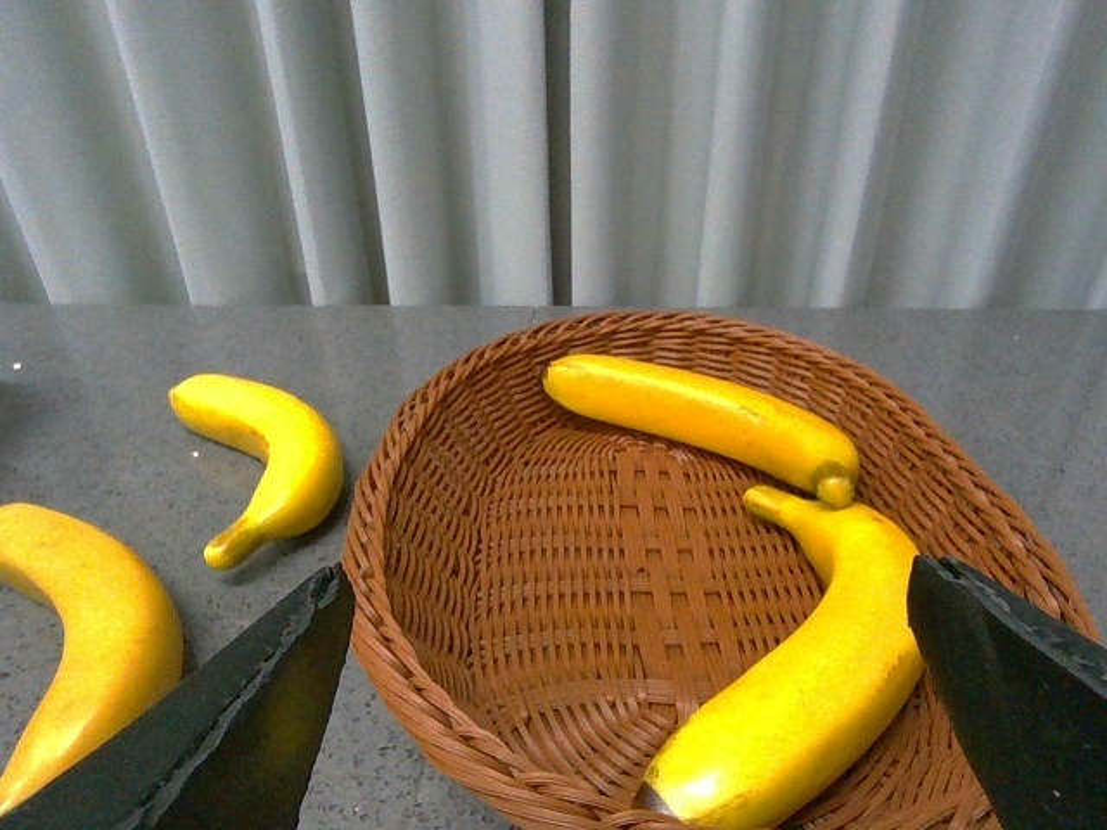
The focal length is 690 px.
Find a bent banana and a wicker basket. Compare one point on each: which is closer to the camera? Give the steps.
Bent banana: pixel (701, 410), depth ≈ 37.5 cm
Wicker basket: pixel (566, 578), depth ≈ 31.1 cm
Comparison: 31.1 < 37.5
Closer: wicker basket
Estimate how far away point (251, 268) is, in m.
0.660
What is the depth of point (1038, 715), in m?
0.077
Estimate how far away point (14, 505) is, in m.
0.325
